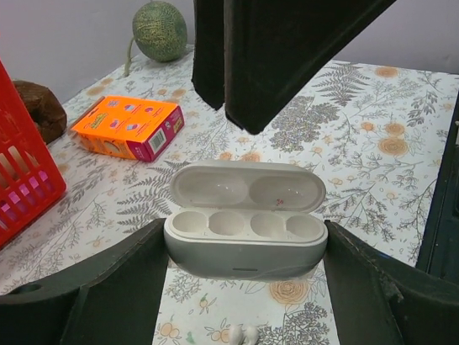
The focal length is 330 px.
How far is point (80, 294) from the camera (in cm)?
7.2
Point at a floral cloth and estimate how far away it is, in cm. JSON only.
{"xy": [366, 126], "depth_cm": 50.1}
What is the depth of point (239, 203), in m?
0.139
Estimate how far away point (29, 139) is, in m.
0.403
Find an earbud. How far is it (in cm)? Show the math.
Pixel: (238, 337)
Edge pixels: (229, 339), (257, 339)
Apparent size = 257 − 229 = 28 px
Real size ≈ 2.5 cm
Distance = focal length × real size ÷ apparent size = 330 × 2.5 ÷ 28 = 29.5 cm
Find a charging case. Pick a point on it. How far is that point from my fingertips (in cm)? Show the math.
Where the fingertips would meet: at (246, 228), depth ≈ 14.9 cm
Charging case: at (242, 225), depth ≈ 13.3 cm
Ahead = object depth − fingertip depth = 13.3 − 14.9 = -1.6 cm
Right of the fingertips ≈ -0.2 cm
Down from the fingertips ≈ -0.3 cm
Straight-line distance = √(ahead² + right² + down²) = √((-1.6)² + (-0.2)² + (-0.3)²) = 1.6 cm
